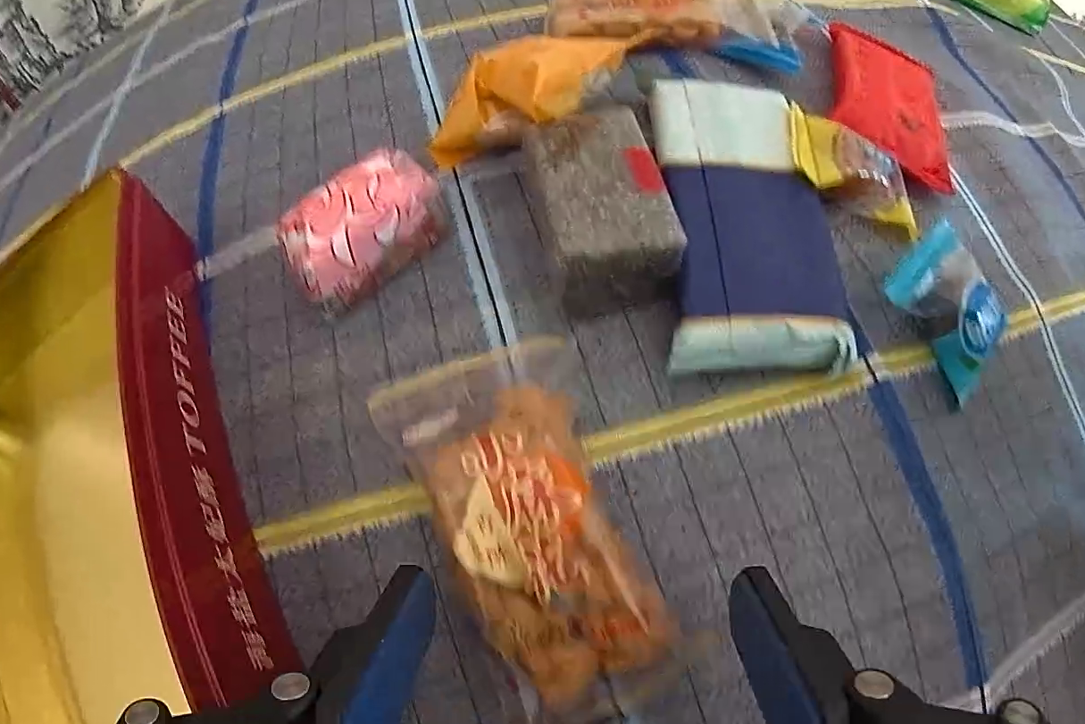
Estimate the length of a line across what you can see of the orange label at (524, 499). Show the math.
Actual size ≈ 3.1 cm
Edges: (518, 584), (529, 449)
Size in the image = √((529 - 518)² + (584 - 449)²) = 135 px
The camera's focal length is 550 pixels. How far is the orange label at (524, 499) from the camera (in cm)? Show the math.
Distance from the camera = focal length × actual size / size in the image = 550 × 3.1 / 135 = 12.6 cm
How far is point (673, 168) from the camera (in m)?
0.16
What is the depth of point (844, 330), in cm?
14.1
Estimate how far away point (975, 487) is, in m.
0.14
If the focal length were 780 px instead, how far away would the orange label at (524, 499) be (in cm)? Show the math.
Distance from the camera = focal length × actual size / size in the image = 780 × 3.1 / 135 = 17.9 cm
